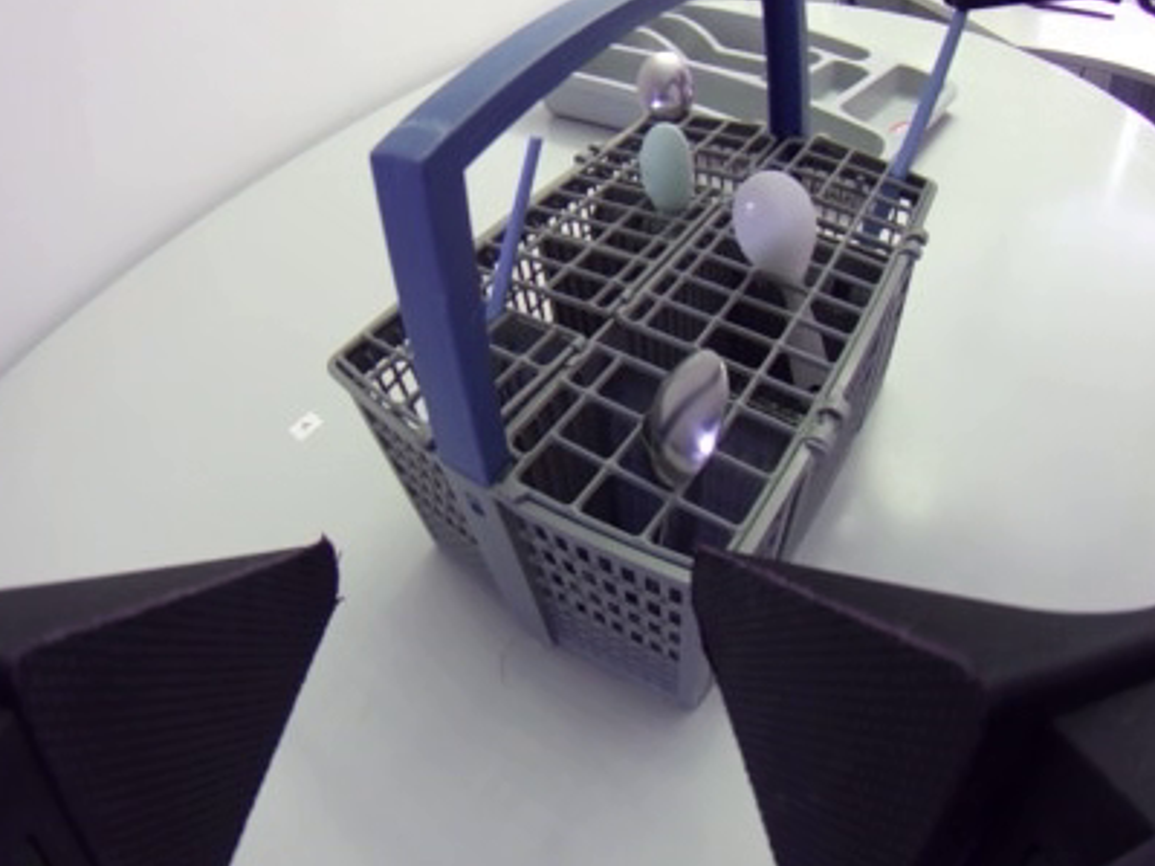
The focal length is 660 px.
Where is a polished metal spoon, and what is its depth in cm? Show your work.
Location: (693, 404)
Opposite edges: (663, 476), (714, 350)
Size in the image = sqrt((714 - 663)^2 + (476 - 350)^2) = 136 px
Real size: about 3.4 cm
Distance from the camera = focal length * real size / size in the image = 660 * 3.4 / 136 = 16.5 cm
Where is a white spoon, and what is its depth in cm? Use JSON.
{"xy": [771, 215], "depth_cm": 18.6}
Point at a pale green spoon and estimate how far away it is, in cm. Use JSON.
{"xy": [664, 163], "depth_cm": 22.8}
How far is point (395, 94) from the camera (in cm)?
74.9
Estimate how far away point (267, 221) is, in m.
0.570
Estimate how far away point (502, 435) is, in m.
0.164
